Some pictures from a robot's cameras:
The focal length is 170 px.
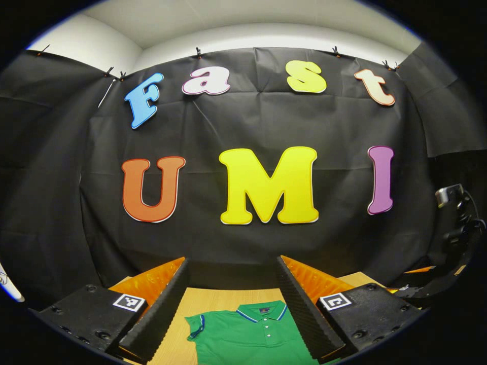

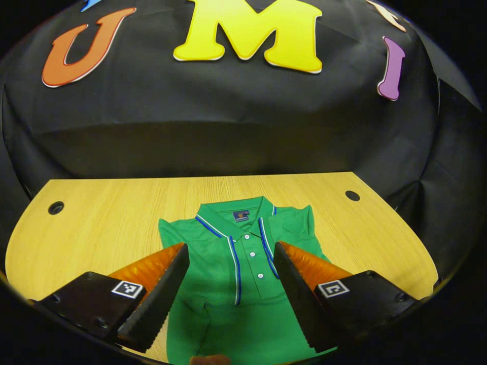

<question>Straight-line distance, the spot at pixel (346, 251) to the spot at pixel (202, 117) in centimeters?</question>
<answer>Roughly 41.9 centimeters.</answer>
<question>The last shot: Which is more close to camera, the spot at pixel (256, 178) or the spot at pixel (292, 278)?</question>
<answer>The spot at pixel (292, 278).</answer>
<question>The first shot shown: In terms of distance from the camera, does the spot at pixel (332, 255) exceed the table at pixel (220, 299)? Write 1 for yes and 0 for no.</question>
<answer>1</answer>
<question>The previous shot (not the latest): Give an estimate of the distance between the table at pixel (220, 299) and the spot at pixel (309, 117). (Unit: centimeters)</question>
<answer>Roughly 84.6 centimeters.</answer>
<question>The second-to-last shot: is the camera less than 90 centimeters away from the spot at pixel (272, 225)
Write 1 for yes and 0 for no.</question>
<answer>1</answer>
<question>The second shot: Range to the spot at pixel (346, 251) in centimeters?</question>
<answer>Roughly 24.3 centimeters.</answer>
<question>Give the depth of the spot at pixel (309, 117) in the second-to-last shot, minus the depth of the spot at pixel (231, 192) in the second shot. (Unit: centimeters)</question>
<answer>18.2 centimeters.</answer>
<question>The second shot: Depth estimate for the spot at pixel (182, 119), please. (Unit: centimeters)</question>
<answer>Roughly 29.5 centimeters.</answer>
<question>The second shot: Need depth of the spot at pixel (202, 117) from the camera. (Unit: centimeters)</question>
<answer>Roughly 30.2 centimeters.</answer>
